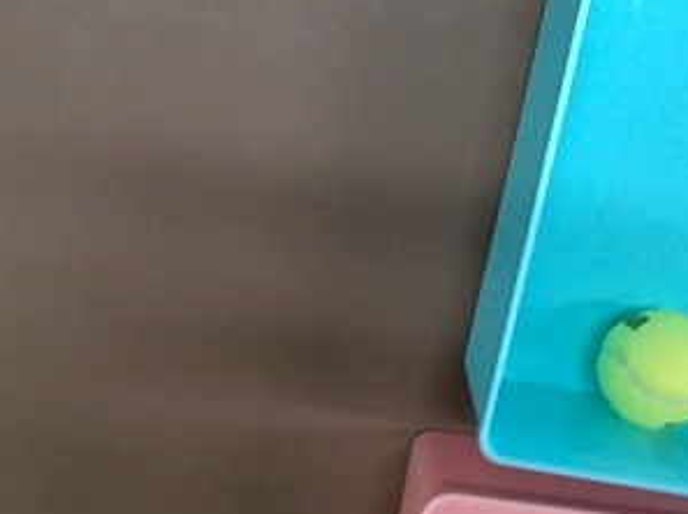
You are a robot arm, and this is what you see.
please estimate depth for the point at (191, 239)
around 52.8 cm
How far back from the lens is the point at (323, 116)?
around 51.6 cm
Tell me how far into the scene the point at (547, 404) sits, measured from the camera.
around 52.8 cm
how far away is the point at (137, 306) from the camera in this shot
around 53.6 cm
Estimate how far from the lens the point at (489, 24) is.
around 50.9 cm
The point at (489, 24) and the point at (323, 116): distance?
around 10.6 cm
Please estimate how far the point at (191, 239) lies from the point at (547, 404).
around 22.8 cm
